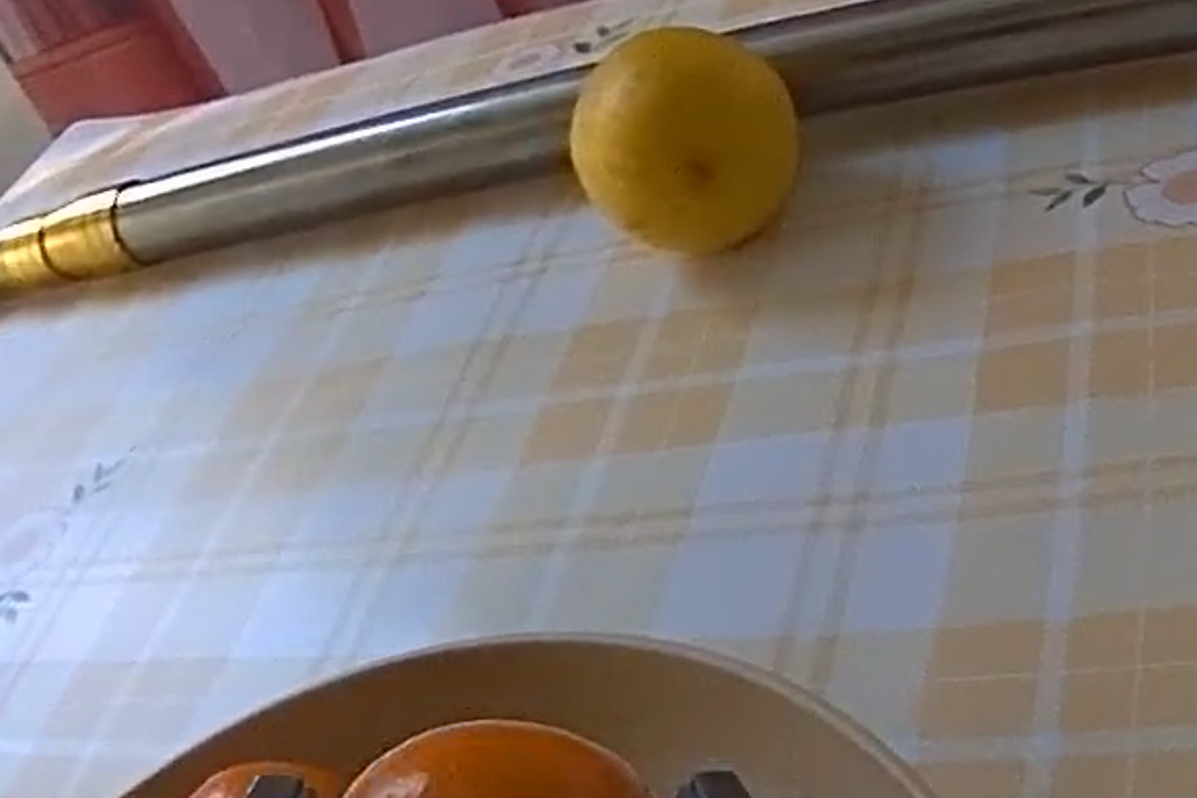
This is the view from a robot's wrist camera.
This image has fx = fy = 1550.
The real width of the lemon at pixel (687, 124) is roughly 55 mm.
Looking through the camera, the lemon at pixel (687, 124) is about 349 mm away.
